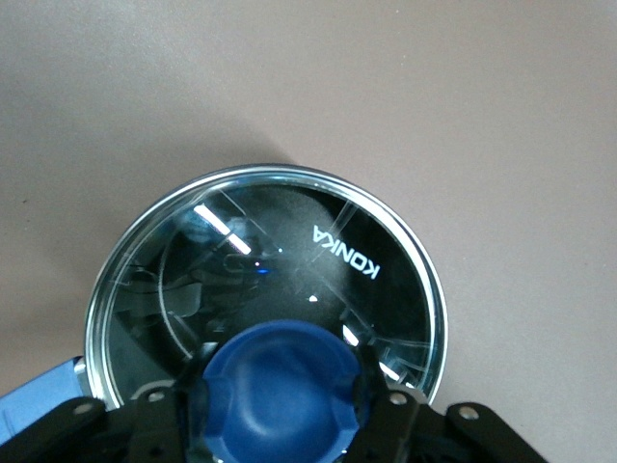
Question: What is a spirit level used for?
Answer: It is used to check whether a surface is perfectly horizontal or vertical.

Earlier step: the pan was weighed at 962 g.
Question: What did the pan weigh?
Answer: 962 g

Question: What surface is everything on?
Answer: It is a plain, smooth, greyish-beige surface.

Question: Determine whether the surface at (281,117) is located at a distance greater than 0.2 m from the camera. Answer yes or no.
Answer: Yes.

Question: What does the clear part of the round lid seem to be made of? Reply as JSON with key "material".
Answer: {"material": "glass"}

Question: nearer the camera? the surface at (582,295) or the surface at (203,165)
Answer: The surface at (203,165).

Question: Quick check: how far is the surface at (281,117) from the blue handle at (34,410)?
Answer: About 0.206 m.

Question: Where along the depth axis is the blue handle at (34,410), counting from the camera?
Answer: About 0.171 m.

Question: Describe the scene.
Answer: A round pan with a dark interior is covered by a see-through lid with a blue knob and the word KONKA on it. A light blue handle sticks out at the lower left, and black gripper parts reach in from the bottom edge. The rest of the view is a plain, empty surface.

